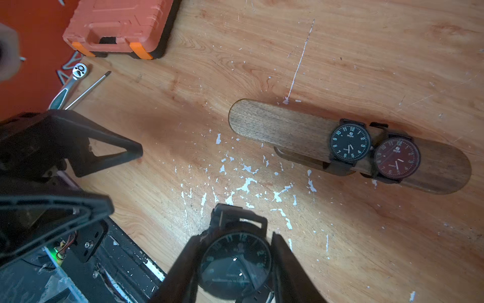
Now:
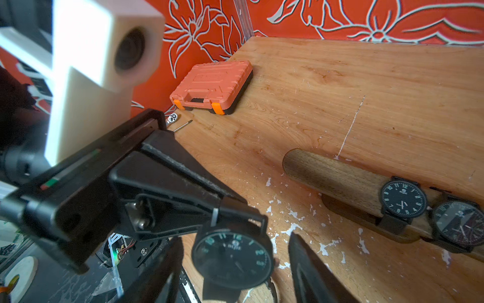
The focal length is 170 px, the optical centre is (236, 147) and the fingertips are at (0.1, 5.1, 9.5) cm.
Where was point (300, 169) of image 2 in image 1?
[249, 125]
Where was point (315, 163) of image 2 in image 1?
[264, 115]
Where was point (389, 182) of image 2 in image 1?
[338, 127]
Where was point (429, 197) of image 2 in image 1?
[373, 137]
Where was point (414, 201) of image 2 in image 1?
[359, 143]
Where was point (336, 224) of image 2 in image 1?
[288, 171]
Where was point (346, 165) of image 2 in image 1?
[296, 112]
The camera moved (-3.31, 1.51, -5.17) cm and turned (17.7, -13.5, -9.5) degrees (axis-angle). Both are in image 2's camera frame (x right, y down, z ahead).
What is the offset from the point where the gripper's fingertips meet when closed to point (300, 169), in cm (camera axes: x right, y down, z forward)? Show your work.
Match in image 1: (249, 125)
Lens distortion: small, but non-square pixels can throw off triangulation
Depth ≈ 26.6 cm
Right of the camera ≈ 10.1 cm
Down from the camera ≈ 3.2 cm
From the fingertips = (right, down, depth) - fingertips = (10.1, 3.2, 26.6) - (0.1, 5.1, 9.5) = (10.0, -1.9, 17.1) cm
Is that point where the fingertips would close? no
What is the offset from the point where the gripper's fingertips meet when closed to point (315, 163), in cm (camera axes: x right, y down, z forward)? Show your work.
Match in image 1: (264, 115)
Lens distortion: small, but non-square pixels can throw off triangulation
Depth ≈ 25.9 cm
Right of the camera ≈ 12.1 cm
Down from the camera ≈ 2.2 cm
From the fingertips = (right, down, depth) - fingertips = (12.1, 2.2, 25.9) - (0.1, 5.1, 9.5) = (12.0, -2.9, 16.4) cm
Is that point where the fingertips would close? no
